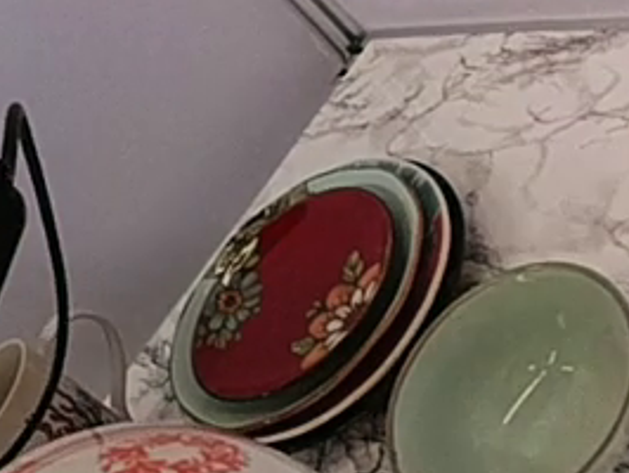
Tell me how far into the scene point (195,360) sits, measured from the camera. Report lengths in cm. Point (195,360) sits about 52.3 cm away.
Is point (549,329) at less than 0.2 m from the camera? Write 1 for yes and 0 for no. 0
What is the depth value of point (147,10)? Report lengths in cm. The camera is 72.6 cm from point (147,10).
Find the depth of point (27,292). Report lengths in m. It's 0.692 m away.
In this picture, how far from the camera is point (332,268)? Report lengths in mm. I'd estimate 504 mm.
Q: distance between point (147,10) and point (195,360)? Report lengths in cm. I get 36.2 cm.
